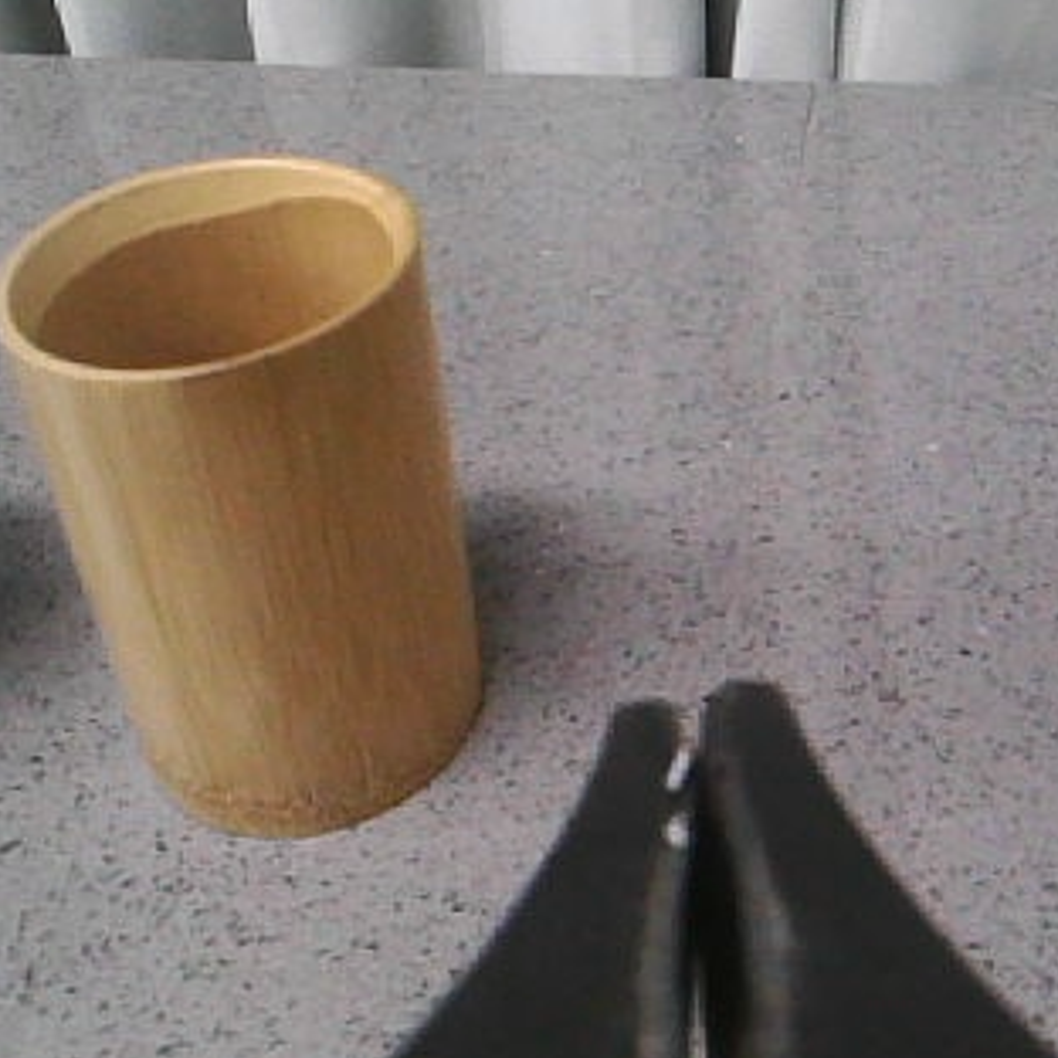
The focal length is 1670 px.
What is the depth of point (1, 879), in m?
0.365
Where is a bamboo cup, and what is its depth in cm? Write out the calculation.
Location: (211, 327)
Edges: (190, 169), (289, 836)
Apparent size = √((289 − 190)² + (836 − 169)²) = 674 px
Physical size ≈ 14.6 cm
Depth = focal length × physical size / apparent size = 1670 × 14.6 / 674 = 36.2 cm
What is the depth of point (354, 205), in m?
0.353
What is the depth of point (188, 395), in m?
0.296
